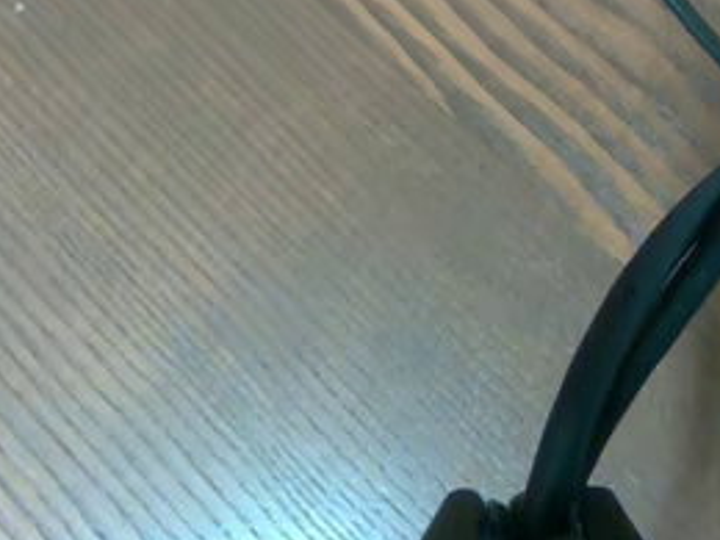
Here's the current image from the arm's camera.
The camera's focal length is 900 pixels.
What is the distance between the camera and pixel 378,513?
A) 128 mm B) 472 mm C) 245 mm D) 906 mm
C
distance camera pixel 369,48
A) 914 mm B) 1697 mm C) 492 mm D) 265 mm
D
What distance separates pixel 84,314 from the camera?
A) 1111 mm B) 273 mm C) 551 mm
B
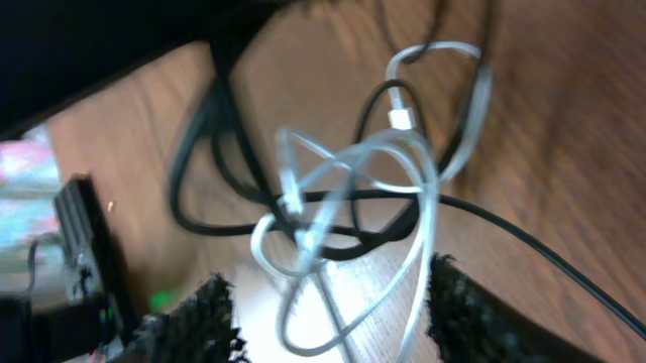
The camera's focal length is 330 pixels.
What is the distance between the camera and pixel 67,211?
A) 452 mm B) 768 mm
A
distance camera pixel 105,166
A) 104 mm B) 457 mm C) 956 mm D) 218 mm
B
What distance separates pixel 59,309 from the camera?
A) 803 mm B) 3830 mm C) 1754 mm D) 368 mm
D
